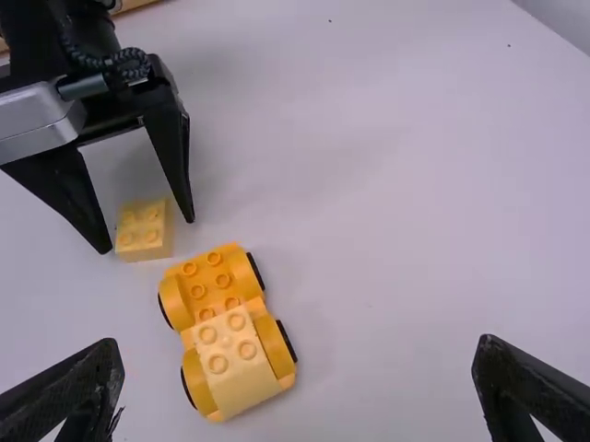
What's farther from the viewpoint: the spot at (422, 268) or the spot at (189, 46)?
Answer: The spot at (189, 46)
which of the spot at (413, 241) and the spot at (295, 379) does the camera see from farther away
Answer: The spot at (413, 241)
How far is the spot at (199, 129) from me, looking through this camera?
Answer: 30.6 centimetres
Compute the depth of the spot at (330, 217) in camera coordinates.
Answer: 26.3 centimetres
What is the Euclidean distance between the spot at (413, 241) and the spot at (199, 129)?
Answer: 19.6 centimetres
